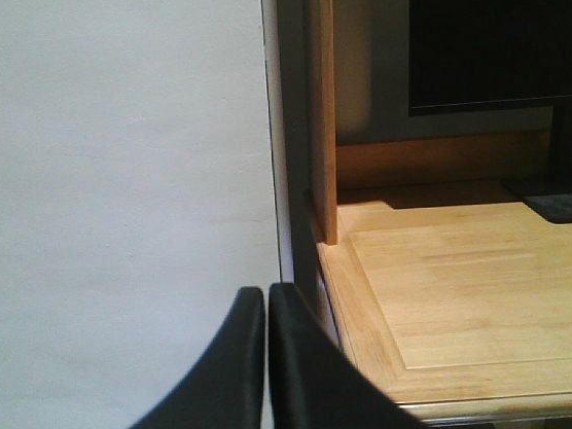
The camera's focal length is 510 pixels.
(1) What's the range from the camera to the wall at (x=101, y=121) in m? Number only.
Solution: 0.647
(2) Camera distance of pixel (x=33, y=253) in m? Number only.
Solution: 0.713
(3) Range to pixel (x=29, y=82) in m? Number only.
Solution: 0.624
(4) Straight-line distance, the wall at (x=101, y=121) to pixel (x=29, y=82) in m? Number only.
Solution: 0.097
(5) Estimate how far from the lens pixel (x=242, y=397) is. Report lengths in m. Number only.
Solution: 0.074
